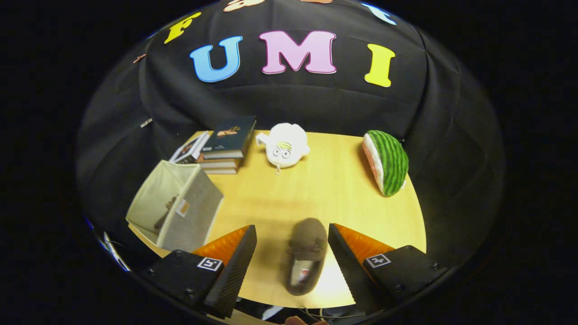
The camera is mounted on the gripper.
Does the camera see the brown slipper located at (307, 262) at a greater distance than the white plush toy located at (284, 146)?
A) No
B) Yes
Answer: A
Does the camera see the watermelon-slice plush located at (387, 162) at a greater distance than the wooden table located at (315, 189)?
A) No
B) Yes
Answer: A
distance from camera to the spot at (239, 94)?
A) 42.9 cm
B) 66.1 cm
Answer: B
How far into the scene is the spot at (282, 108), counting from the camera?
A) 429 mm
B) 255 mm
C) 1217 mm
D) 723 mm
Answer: D
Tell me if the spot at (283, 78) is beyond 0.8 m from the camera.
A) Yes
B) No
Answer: B
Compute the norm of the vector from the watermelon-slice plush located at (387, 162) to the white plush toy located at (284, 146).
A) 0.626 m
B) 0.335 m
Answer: B
